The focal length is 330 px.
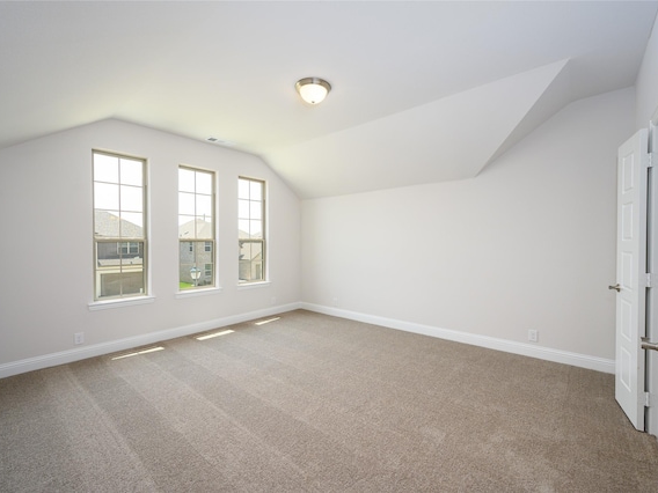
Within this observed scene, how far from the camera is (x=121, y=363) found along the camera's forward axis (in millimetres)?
3694

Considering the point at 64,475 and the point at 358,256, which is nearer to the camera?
the point at 64,475

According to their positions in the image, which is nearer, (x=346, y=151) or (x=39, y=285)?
(x=39, y=285)

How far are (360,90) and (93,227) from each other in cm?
348

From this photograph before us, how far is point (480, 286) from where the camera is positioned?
420 cm

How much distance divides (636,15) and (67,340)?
19.3 ft

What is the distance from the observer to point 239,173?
544cm

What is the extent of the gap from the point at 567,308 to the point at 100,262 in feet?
18.1

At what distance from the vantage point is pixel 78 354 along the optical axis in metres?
3.82

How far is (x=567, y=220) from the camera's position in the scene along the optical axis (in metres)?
3.53

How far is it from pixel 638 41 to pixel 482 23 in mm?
1324

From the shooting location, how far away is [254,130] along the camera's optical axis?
432cm

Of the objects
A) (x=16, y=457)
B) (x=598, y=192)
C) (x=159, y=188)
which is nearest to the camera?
(x=16, y=457)

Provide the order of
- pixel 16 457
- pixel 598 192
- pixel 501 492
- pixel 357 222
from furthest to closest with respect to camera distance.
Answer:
1. pixel 357 222
2. pixel 598 192
3. pixel 16 457
4. pixel 501 492

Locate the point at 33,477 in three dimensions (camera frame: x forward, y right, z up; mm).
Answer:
(1994, -1754, -1372)

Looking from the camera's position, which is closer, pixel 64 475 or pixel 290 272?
pixel 64 475

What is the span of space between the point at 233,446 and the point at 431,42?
10.6 feet

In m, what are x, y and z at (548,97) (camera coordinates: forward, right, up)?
(3.11, 2.15, 1.46)

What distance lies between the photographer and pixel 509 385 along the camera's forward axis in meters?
3.05

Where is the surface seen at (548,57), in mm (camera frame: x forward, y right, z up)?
(2623, 1815, 1564)

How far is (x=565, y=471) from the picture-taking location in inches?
75.9

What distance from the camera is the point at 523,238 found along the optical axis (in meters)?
3.83

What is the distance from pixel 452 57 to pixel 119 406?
3982mm
